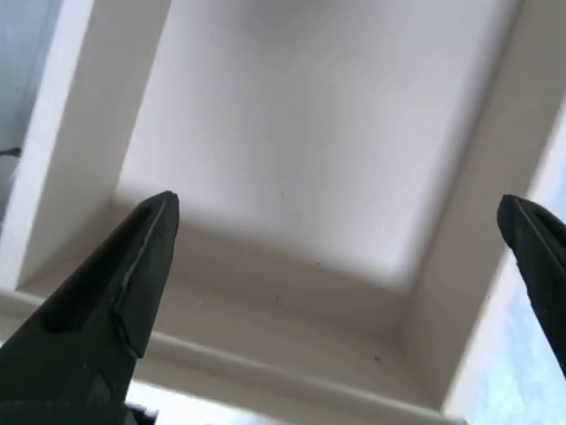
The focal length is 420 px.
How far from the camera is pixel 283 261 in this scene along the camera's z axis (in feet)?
1.401

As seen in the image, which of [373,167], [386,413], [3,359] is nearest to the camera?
[3,359]

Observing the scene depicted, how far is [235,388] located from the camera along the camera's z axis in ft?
0.912

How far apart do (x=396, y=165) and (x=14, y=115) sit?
689mm

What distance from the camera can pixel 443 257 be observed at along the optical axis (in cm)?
38.7

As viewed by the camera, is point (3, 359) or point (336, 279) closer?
point (3, 359)

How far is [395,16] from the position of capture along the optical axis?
38.5cm

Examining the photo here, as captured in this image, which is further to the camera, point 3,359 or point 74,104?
point 74,104

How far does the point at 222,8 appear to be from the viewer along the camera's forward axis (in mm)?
393

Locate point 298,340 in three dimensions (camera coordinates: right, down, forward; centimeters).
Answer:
(1.4, 11.0, 36.1)

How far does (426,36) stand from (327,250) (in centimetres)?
22.7

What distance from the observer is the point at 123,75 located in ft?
1.154

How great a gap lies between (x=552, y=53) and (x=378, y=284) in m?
0.254

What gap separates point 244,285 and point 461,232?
213 mm

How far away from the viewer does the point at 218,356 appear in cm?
29.4

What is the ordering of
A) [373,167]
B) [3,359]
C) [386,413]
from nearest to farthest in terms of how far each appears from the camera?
[3,359] < [386,413] < [373,167]

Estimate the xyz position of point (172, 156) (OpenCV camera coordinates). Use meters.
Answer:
(-0.105, -0.054, 0.414)

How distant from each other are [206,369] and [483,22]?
38.7cm

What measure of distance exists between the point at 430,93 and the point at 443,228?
13.3 cm

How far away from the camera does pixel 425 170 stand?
41.7 cm

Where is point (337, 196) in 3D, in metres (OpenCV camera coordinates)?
(0.055, -0.016, 0.421)

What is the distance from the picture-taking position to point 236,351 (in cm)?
30.3

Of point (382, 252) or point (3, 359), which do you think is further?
point (382, 252)
